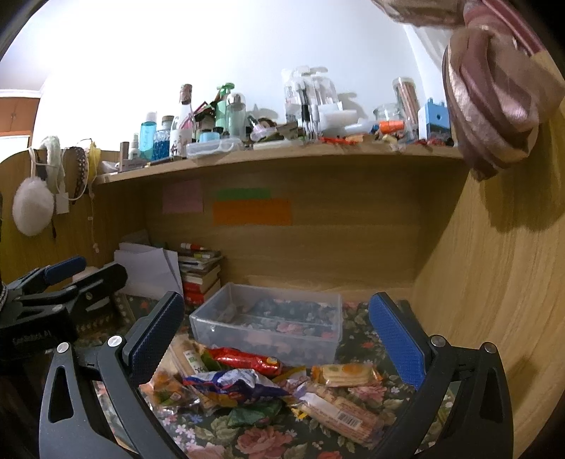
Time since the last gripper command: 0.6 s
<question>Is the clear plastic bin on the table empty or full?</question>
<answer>empty</answer>
<question>For this image, determine the depth of the shelf located at (283, 157). Report lengths in cm. Reply in plain English.</question>
<answer>The shelf located at (283, 157) sits 28.0 centimetres from the camera.</answer>
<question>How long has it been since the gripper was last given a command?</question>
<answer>0.6 s</answer>
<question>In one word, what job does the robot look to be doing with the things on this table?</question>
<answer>sorting</answer>
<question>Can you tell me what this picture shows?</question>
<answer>A dark gripper with two blue-grey padded fingers reaches toward snack packets and a translucent plastic bin on a floral tablecloth, beneath a wooden shelf crowded with bottles and other items.</answer>
